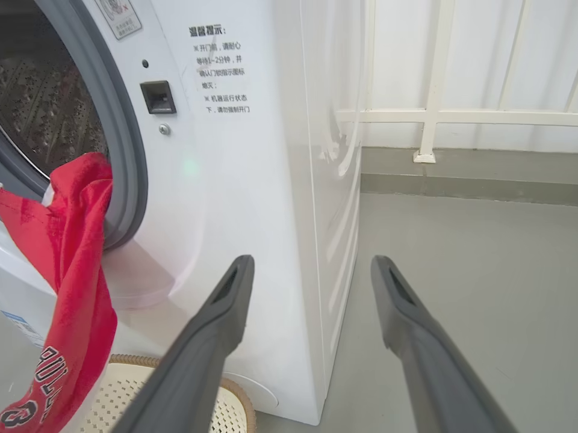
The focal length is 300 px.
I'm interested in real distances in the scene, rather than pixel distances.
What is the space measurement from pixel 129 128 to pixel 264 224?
0.133 meters

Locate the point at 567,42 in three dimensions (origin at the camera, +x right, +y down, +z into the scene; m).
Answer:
(0.814, -0.513, 0.822)

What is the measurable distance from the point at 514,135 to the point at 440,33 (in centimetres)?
48.2

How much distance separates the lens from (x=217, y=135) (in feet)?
0.660

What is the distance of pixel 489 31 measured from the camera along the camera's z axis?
34.91 inches

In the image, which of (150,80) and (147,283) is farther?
(147,283)

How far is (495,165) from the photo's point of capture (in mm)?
985

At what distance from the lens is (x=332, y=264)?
0.384m

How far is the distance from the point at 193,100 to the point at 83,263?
0.668 feet

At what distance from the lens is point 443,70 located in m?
0.910

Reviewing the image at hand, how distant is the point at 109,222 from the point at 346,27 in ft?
1.106

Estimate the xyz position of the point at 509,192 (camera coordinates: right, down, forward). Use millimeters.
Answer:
(706, -78, 908)

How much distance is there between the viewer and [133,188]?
275mm

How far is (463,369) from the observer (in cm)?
6.0

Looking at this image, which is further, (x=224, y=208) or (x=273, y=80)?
(x=224, y=208)

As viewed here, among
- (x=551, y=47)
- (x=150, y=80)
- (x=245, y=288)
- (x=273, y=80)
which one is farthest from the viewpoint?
(x=551, y=47)

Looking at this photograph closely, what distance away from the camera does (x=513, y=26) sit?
857 mm

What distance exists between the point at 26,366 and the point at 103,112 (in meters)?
0.664

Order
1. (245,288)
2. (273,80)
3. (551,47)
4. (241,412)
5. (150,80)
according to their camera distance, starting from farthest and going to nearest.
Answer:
(551,47) > (241,412) > (150,80) > (273,80) > (245,288)

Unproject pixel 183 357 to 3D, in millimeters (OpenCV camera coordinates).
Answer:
(-25, 33, 68)

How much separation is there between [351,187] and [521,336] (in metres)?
0.438

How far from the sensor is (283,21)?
0.172 m

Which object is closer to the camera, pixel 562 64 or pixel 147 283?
pixel 147 283
